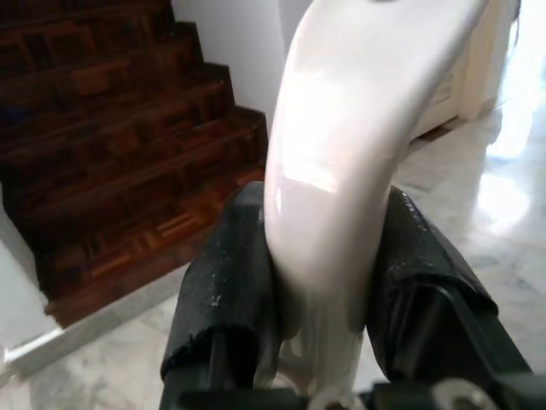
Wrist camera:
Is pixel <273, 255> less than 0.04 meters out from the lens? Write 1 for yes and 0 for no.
0

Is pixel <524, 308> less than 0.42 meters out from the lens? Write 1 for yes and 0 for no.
0

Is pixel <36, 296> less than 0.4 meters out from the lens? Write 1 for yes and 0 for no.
0

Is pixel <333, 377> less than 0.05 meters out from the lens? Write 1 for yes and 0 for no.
0

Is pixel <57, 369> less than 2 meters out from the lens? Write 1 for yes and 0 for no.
1

